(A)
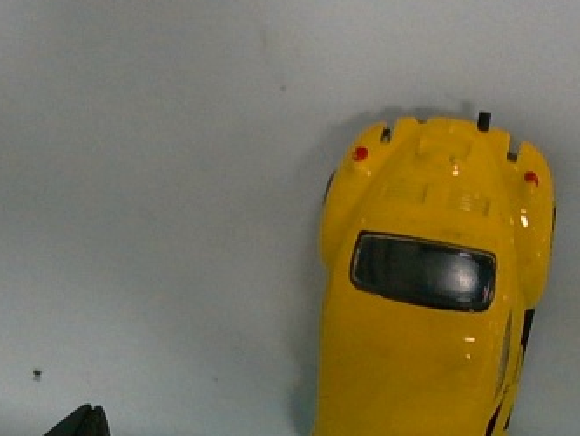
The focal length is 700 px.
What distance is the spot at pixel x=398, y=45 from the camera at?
14.6 centimeters
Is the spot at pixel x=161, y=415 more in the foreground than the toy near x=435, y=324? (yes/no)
no
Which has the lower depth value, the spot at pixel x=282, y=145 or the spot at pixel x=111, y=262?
the spot at pixel x=282, y=145
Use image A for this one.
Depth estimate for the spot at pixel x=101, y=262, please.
19.4 centimeters
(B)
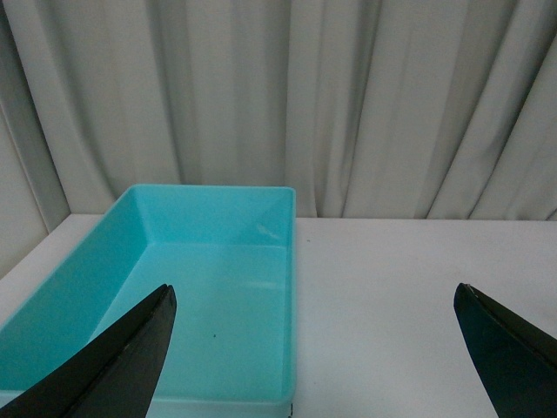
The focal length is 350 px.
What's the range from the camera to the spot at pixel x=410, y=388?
35.3 centimeters
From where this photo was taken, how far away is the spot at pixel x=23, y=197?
52.3 centimeters
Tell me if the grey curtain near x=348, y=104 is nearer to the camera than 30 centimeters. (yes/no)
no
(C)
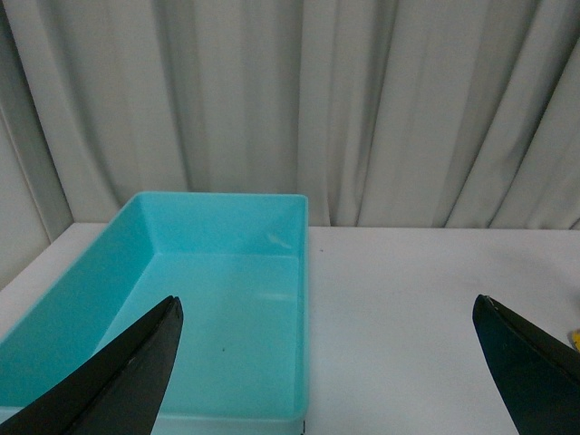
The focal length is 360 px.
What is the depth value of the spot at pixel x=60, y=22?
45.3 centimeters
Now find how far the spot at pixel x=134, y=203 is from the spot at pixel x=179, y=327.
44.3 centimeters
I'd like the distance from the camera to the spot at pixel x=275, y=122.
53.0 centimeters
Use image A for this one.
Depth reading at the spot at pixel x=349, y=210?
14.0 centimeters
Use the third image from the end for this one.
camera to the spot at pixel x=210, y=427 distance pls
21.0 centimeters
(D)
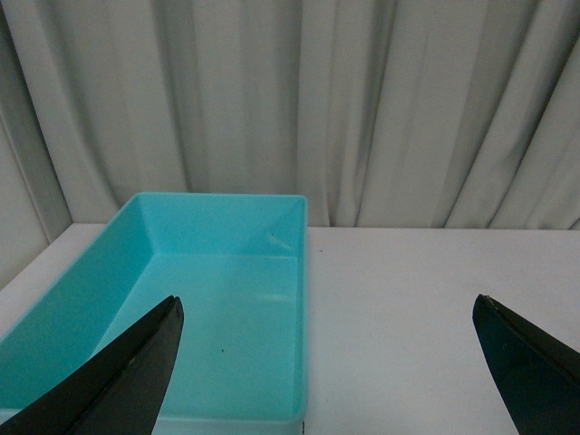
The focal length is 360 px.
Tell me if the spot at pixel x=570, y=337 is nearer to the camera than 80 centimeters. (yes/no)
yes
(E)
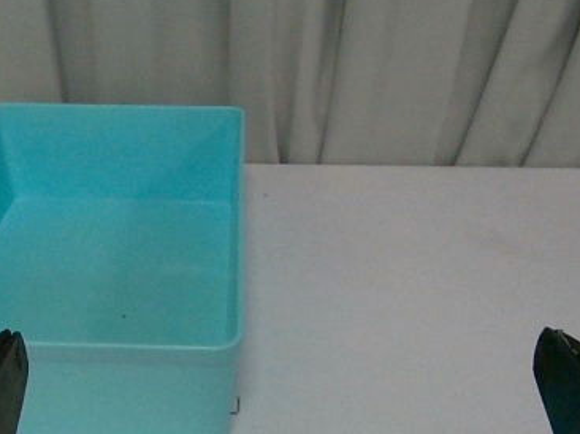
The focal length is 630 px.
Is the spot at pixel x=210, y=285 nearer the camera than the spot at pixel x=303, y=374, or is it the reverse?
the spot at pixel x=303, y=374
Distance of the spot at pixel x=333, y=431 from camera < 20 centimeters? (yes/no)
no
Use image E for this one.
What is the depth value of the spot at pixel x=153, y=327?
46.5 centimeters
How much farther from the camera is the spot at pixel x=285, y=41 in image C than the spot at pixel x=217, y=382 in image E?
14.8 centimeters
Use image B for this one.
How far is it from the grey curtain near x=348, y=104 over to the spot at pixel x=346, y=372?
36.5 centimeters
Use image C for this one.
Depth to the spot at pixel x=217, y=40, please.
45.7 centimeters
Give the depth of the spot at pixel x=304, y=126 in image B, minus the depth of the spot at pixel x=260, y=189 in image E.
-15.1 centimeters
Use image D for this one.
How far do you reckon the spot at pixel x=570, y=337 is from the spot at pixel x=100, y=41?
69.2 centimeters
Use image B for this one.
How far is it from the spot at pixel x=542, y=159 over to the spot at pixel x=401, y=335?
38.7 centimeters
